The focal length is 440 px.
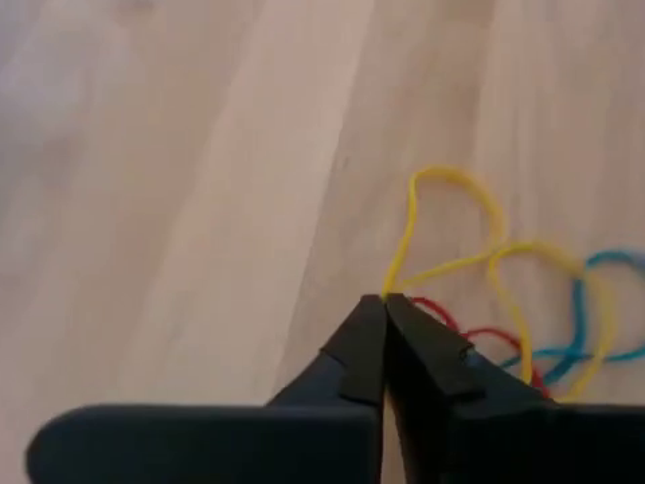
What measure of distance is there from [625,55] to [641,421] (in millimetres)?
186

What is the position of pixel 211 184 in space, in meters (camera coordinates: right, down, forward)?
(-0.040, -0.020, 0.158)

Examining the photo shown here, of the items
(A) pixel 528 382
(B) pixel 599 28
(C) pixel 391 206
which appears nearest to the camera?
(A) pixel 528 382

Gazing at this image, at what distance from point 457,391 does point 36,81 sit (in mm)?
202

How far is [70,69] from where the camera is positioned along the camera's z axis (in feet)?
0.602

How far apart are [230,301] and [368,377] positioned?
0.084 m

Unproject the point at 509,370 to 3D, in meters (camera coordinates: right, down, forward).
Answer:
(0.056, 0.038, 0.126)

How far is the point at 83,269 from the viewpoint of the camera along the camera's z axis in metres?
0.149

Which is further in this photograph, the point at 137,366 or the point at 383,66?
the point at 383,66

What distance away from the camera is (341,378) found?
64mm

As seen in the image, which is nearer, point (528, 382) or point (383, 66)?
point (528, 382)

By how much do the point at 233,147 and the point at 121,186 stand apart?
4.2 cm

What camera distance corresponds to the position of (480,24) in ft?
0.582

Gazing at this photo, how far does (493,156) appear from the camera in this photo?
0.154m

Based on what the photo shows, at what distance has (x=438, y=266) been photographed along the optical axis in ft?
0.458

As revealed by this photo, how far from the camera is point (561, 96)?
16.2cm

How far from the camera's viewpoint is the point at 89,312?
0.143 metres

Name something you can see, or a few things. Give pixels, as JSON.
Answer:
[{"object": "yellow band", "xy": [446, 222]}]
